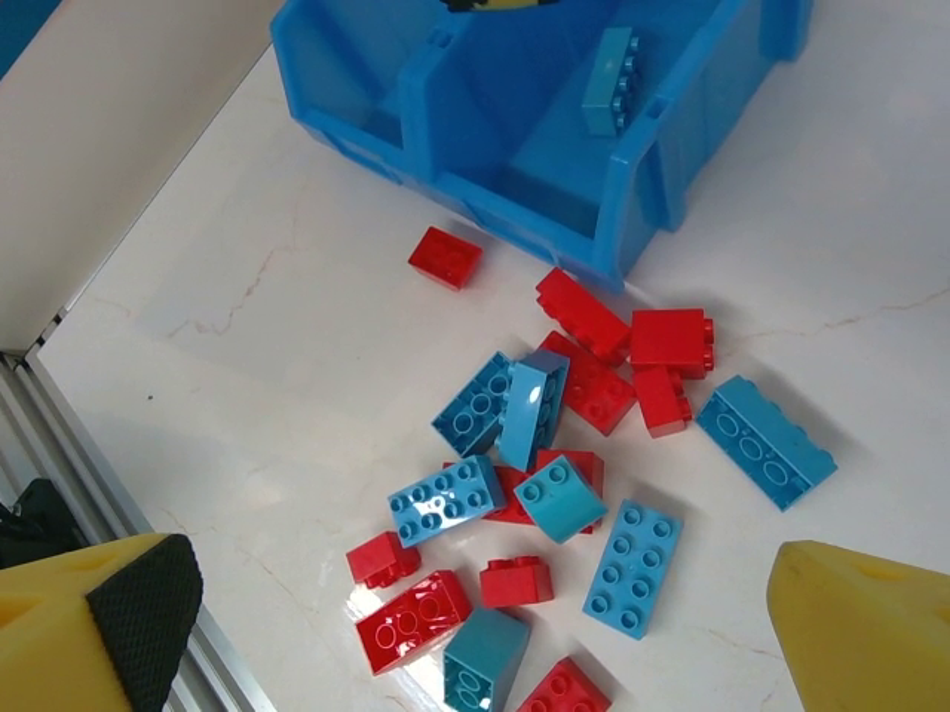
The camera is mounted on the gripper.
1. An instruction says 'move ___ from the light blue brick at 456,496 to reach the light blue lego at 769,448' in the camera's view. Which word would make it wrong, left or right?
left
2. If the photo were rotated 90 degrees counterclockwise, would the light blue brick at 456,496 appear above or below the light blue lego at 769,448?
below
